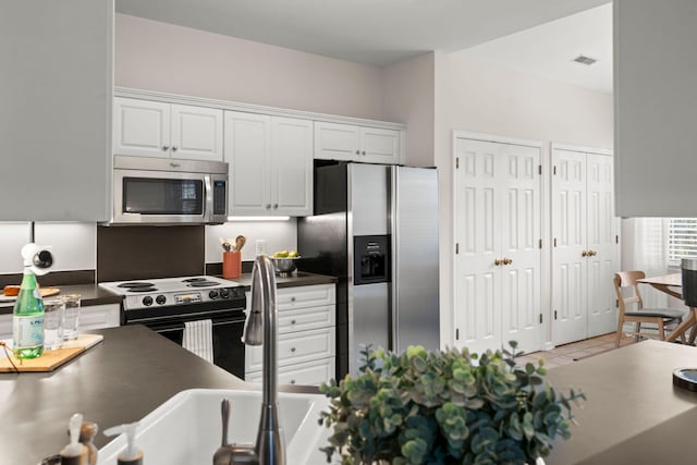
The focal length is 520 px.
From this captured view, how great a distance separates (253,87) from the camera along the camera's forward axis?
436 centimetres

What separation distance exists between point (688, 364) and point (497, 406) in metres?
1.47

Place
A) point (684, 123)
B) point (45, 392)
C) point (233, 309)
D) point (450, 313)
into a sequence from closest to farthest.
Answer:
1. point (684, 123)
2. point (45, 392)
3. point (233, 309)
4. point (450, 313)

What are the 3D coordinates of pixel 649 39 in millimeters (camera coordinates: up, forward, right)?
(430, 1165, 672)

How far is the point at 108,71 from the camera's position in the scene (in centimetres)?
84

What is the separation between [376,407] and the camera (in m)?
0.69

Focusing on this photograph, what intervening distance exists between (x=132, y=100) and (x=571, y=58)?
4.04 meters

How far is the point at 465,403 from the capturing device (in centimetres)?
67

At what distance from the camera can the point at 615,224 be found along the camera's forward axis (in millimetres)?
6508

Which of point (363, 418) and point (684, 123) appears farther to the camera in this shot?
point (684, 123)

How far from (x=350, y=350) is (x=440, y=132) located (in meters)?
2.09

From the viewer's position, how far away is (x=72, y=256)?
11.8 ft

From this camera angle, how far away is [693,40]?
1.11 meters

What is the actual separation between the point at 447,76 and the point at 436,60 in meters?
0.19

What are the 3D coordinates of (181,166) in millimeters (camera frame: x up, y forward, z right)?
(456, 3578, -1147)

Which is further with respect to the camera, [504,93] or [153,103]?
[504,93]

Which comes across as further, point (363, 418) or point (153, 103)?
point (153, 103)

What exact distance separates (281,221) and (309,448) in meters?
3.48

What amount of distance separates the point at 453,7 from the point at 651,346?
2623mm

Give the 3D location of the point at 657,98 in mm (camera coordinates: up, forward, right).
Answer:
(295, 1149, 680)

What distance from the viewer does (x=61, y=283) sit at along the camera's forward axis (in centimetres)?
354

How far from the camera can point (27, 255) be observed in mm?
2918

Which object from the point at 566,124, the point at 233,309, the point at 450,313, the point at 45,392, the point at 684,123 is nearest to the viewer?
the point at 684,123
